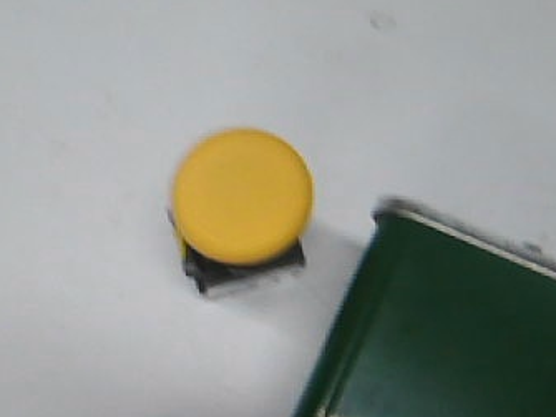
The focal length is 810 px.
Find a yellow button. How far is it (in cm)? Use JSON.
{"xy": [243, 185], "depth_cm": 21.8}
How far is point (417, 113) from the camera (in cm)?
30.6
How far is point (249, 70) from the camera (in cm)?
30.3
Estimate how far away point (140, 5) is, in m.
0.303
